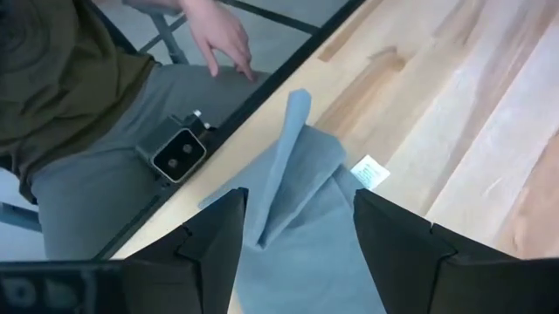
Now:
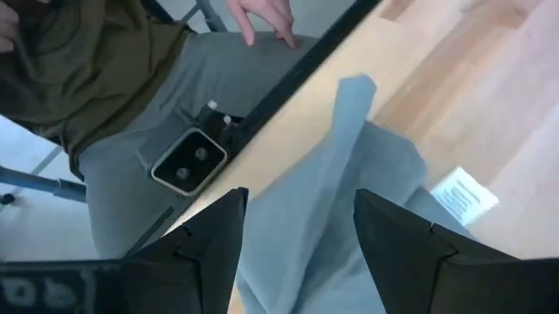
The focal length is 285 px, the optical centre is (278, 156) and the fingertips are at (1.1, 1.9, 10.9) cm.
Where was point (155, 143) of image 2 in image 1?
[154, 137]
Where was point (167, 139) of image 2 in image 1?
[164, 135]
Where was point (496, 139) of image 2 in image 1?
[389, 136]
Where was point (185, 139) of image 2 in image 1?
[177, 135]
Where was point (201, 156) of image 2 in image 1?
[187, 150]
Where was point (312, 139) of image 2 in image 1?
[268, 141]
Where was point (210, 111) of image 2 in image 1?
[196, 117]
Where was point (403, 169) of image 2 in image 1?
[331, 154]
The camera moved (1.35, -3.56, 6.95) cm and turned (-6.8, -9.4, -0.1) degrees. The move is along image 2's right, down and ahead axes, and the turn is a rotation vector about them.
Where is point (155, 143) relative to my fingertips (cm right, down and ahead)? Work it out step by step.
In image 1: (154, 137)
Lens distortion: small
With the camera's turn undone = (154, 137) rotated by (6.8, 9.4, 0.1) degrees = (205, 104)
Shift in x = 205 - 155 = 50 px
Pixels from centre = 205 - 278 = -73 px
Depth = (focal length * move right - pixels from centre * move ahead) / shift = (285 * 1.35 - (-73) * 6.95) / 50 = (384.75 - (-507.35)) / 50 = 892.1 / 50 = 17.8 cm
Right of the camera = (x - centre x) * depth / focal length = (155 - 278) * 17.8 / 285 = -7.7 cm
Down from the camera = (y - centre y) * depth / focal length = (143 - 156) * 17.8 / 285 = -0.8 cm
Offset = (right, down, depth) - fingertips = (-7.7, -0.8, 17.8) - (1.1, 1.9, 10.9) = (-8.8, -2.7, 6.9) cm
Would the fingertips close on that exact spot? no
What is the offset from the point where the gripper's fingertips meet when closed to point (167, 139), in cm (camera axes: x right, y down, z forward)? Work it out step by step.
In image 1: (164, 135)
Lens distortion: small
With the camera's turn undone = (164, 135) rotated by (6.8, 9.4, 0.1) degrees = (214, 102)
Shift in x = 214 - 167 = 47 px
Pixels from centre = 214 - 278 = -64 px
Depth = (focal length * move right - pixels from centre * move ahead) / shift = (285 * 1.35 - (-64) * 6.95) / 47 = (384.75 - (-444.8)) / 47 = 829.55 / 47 = 17.6 cm
Right of the camera = (x - centre x) * depth / focal length = (167 - 278) * 17.6 / 285 = -6.9 cm
Down from the camera = (y - centre y) * depth / focal length = (139 - 156) * 17.6 / 285 = -1.0 cm
Offset = (right, down, depth) - fingertips = (-6.9, -1.0, 17.6) - (1.1, 1.9, 10.9) = (-8.0, -2.9, 6.7) cm
Would the fingertips close on that exact spot? no
